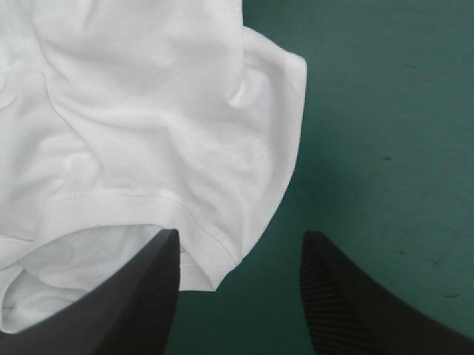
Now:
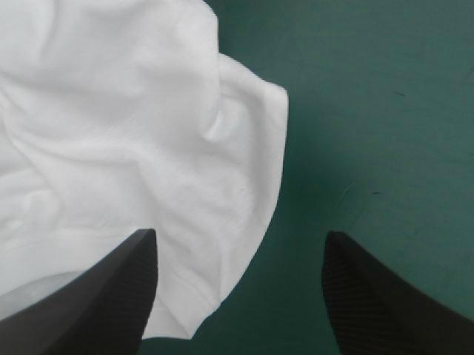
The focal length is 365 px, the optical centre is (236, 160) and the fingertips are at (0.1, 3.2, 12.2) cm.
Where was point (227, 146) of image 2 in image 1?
[250, 113]
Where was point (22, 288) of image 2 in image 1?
[65, 237]
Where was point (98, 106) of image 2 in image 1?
[133, 76]
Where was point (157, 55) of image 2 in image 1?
[187, 27]
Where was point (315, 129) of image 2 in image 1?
[331, 97]
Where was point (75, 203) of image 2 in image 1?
[112, 164]
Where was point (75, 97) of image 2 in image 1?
[112, 67]
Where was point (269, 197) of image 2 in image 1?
[288, 161]
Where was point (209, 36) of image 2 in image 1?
[235, 9]
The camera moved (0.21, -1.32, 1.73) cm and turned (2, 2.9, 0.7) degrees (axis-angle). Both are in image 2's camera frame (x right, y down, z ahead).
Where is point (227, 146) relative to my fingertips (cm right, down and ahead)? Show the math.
In image 1: (250, 113)
Lens distortion: small
Corrected for the turn = (250, 113) rotated by (-2, -2.9, -0.7) degrees = (231, 126)
Parallax in y = 126 − 146 = -20 px
Pixels from centre = 126 − 160 = -34 px
Depth = (focal length × move down − pixels from centre × move ahead) / parallax = (365 × (-1.32) − (-34) × 1.73) / (-20) = (-481.8 − (-58.82)) / (-20) = -422.98 / (-20) = 21.1 cm
Right of the camera = (x − centre x) × depth / focal length = (227 − 236) × 21.1 / 365 = -0.5 cm
Down from the camera = (y − centre y) × depth / focal length = (146 − 160) × 21.1 / 365 = -0.8 cm
Offset = (right, down, depth) − fingertips = (-0.5, -0.8, 21.1) − (0.1, 3.2, 12.2) = (-0.6, -4.0, 8.9) cm
Would closing now pinch that exact spot? no
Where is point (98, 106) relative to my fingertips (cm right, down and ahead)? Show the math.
In image 1: (133, 76)
Lens distortion: small
Corrected for the turn = (133, 76) rotated by (-2, -2.9, -0.7) degrees = (113, 89)
Parallax in y = 89 − 106 = -17 px
Pixels from centre = 89 − 160 = -71 px
Depth = (focal length × move down − pixels from centre × move ahead) / parallax = (365 × (-1.32) − (-71) × 1.73) / (-17) = (-481.8 − (-122.83)) / (-17) = -358.97 / (-17) = 21.1 cm
Right of the camera = (x − centre x) × depth / focal length = (98 − 236) × 21.1 / 365 = -8.0 cm
Down from the camera = (y − centre y) × depth / focal length = (106 − 160) × 21.1 / 365 = -3.1 cm
Offset = (right, down, depth) − fingertips = (-8.0, -3.1, 21.1) − (0.1, 3.2, 12.2) = (-8.1, -6.3, 8.9) cm
Would closing now pinch that exact spot? no
